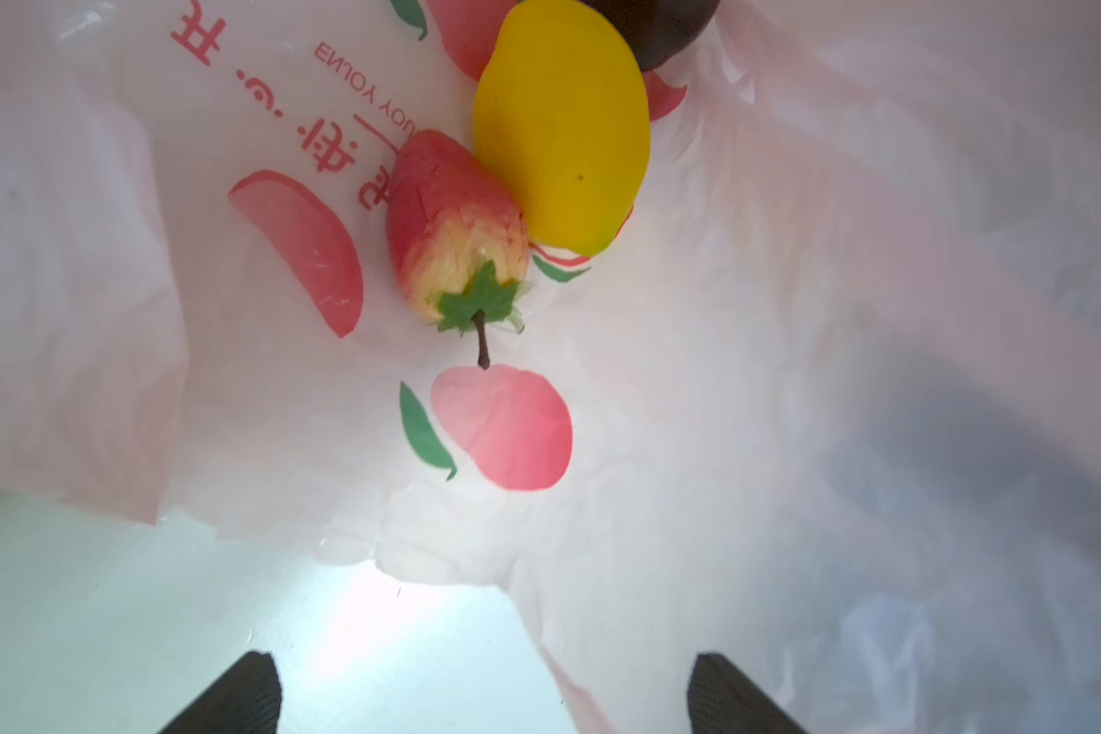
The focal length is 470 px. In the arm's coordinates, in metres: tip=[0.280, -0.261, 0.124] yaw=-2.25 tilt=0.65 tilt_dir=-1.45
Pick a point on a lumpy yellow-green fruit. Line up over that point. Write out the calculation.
Lumpy yellow-green fruit: at (560, 99)
Going straight down, the gripper lands at: (355, 545)
Offset right in the image: about 0.058 m
Offset up in the image: about 0.153 m
Image right, in the arm's axes = (cos(yaw), sin(yaw)) = (cos(-2.25), sin(-2.25)) = (-0.628, -0.778)
Image up, in the arm's axes = (-sin(yaw), cos(yaw)) = (0.778, -0.628)
Move = offset right * image right + offset up * image up = 0.058 * (-0.628, -0.778) + 0.153 * (0.778, -0.628) = (0.083, -0.141) m
New position = tip + move = (0.280, -0.261) + (0.083, -0.141) = (0.363, -0.402) m
Length of the move = sqrt(0.083^2 + (-0.141)^2) = 0.164 m
Lined up to begin with (within 0.02 m)? 0.164 >= 0.02, so no
